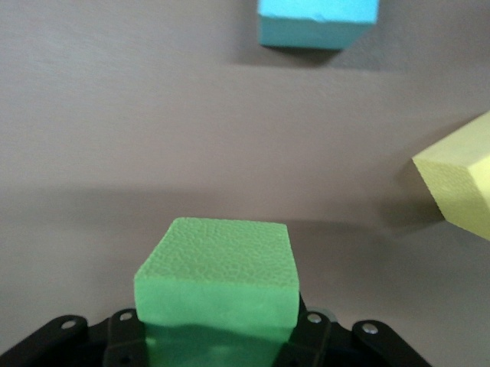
Width-wise, the green foam cube at [222, 274] comes in at 5.8 centimetres.
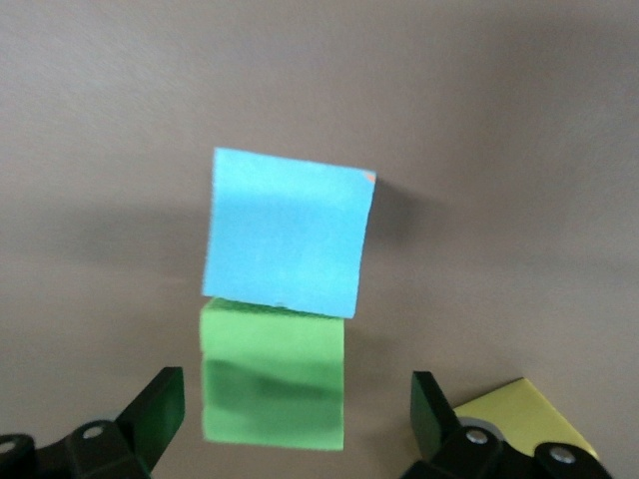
Width-wise, the light blue block at [290, 220] comes in at 5.7 centimetres.
